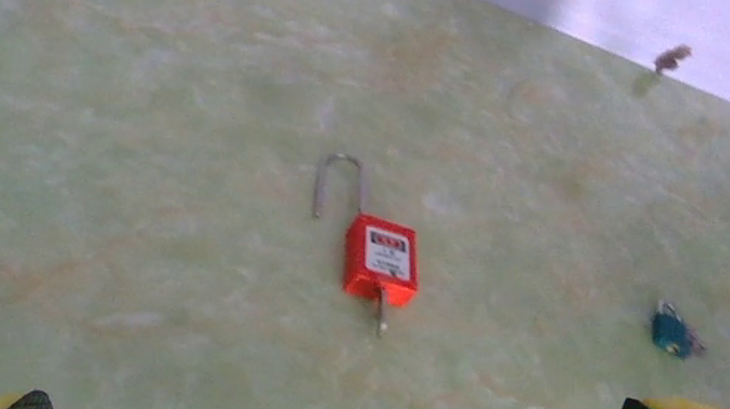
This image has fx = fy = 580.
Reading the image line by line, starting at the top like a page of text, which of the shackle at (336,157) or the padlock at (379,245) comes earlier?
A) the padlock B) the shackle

B)

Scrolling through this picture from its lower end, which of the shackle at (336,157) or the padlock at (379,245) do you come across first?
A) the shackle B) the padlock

B)

